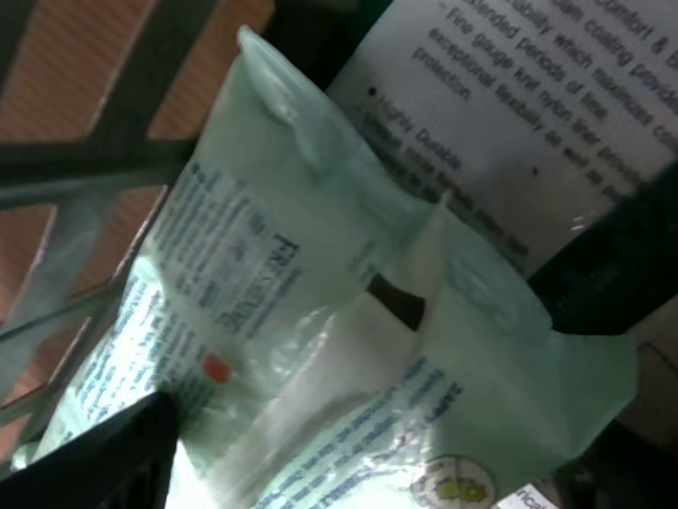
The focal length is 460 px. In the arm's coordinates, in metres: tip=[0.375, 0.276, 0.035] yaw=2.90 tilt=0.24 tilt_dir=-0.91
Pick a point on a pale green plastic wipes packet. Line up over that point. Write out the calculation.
Pale green plastic wipes packet: at (358, 410)
Where the gripper would land: (351, 417)
Gap right in the picture ≈ 0.006 m
Gap up in the picture ≈ 0.019 m
Picture right, in the arm's axes = (cos(yaw), sin(yaw)) = (cos(2.90), sin(2.90)) = (-0.971, 0.239)
Picture up, in the arm's axes = (-sin(yaw), cos(yaw)) = (-0.239, -0.971)
Move = gap right * picture right + gap up * picture up = 0.006 * (-0.971, 0.239) + 0.019 * (-0.239, -0.971) = (-0.010, -0.017) m
Goal = tip + move = (0.375, 0.276) + (-0.010, -0.017) = (0.365, 0.259) m
Distance to move = sqrt((-0.010)^2 + (-0.017)^2) = 0.01972 m
Lined up before moving (within 0.02 m)? 0.01972 < 0.02, so yes
